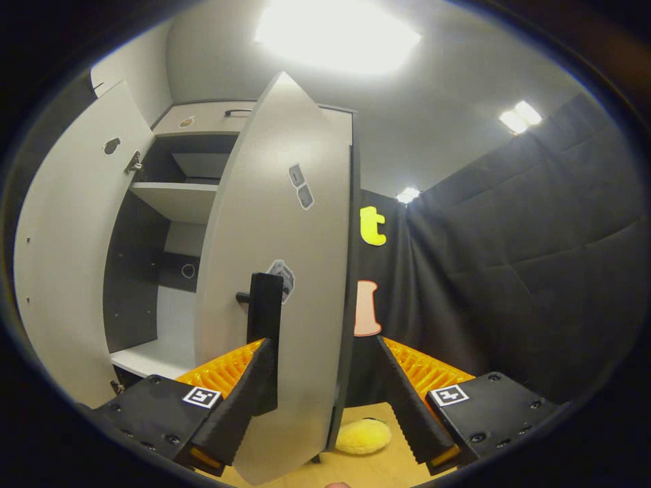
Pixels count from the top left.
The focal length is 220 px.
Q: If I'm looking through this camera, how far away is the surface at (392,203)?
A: 1.335 m.
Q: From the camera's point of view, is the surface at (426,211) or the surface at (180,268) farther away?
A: The surface at (426,211).
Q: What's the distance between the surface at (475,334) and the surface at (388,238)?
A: 0.743 m.
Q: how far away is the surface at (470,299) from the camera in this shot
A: 0.759 m.
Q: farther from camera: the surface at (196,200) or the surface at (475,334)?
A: The surface at (475,334).
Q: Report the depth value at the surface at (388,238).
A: 1.193 m.
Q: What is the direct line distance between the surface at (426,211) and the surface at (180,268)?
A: 1.229 m.
